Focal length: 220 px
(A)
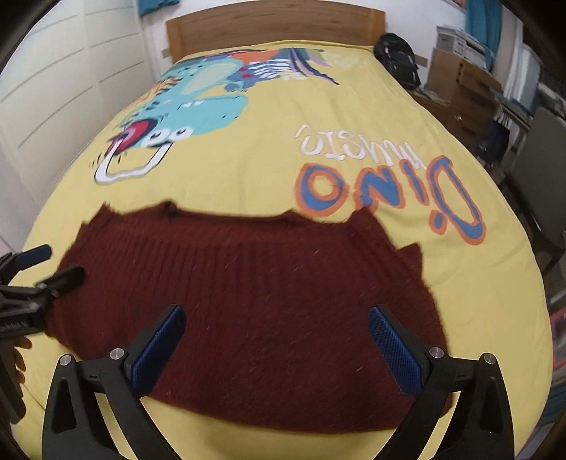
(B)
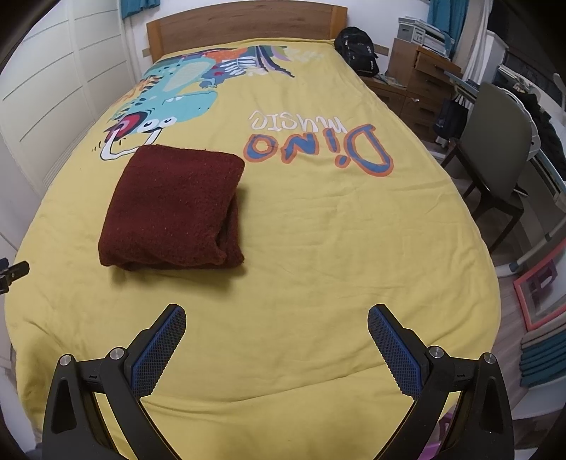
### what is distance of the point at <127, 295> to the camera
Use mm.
Approximately 298 millimetres.

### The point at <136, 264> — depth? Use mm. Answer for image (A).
Approximately 238 millimetres.

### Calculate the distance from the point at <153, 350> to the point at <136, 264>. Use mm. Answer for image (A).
Straight line: 217 millimetres.

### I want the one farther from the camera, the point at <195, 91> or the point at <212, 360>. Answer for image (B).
Farther: the point at <195, 91>

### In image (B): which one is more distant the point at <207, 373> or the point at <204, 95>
Looks like the point at <204, 95>.

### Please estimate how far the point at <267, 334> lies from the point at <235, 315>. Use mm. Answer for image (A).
About 36 millimetres apart.

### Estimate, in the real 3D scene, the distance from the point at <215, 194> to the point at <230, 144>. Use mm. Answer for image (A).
About 146 millimetres apart.

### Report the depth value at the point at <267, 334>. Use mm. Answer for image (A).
About 191 millimetres from the camera.

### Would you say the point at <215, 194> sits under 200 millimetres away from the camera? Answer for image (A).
No.

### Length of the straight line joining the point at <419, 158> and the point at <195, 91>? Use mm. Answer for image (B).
Approximately 893 millimetres.

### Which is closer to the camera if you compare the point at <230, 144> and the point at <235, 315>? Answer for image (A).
The point at <235, 315>.

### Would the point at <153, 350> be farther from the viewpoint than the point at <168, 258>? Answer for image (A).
No.

